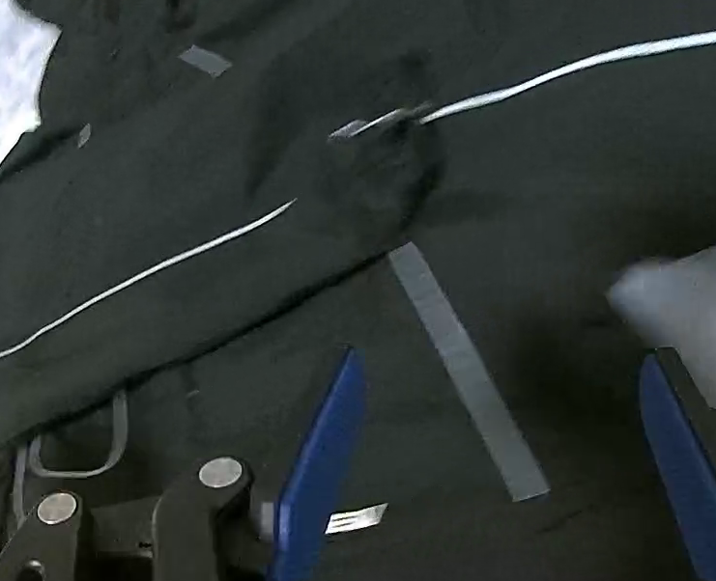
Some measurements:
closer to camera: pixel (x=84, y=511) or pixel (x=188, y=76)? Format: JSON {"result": "pixel (x=84, y=511)"}
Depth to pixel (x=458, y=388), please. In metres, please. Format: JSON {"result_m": 0.268}
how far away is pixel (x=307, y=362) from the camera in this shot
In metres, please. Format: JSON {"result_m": 0.306}
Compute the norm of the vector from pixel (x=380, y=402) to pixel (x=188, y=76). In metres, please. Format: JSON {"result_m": 0.257}
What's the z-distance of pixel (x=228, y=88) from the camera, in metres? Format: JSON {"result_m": 0.369}
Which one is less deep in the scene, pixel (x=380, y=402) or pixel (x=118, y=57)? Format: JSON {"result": "pixel (x=380, y=402)"}
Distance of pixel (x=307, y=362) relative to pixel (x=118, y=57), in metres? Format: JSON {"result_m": 0.288}
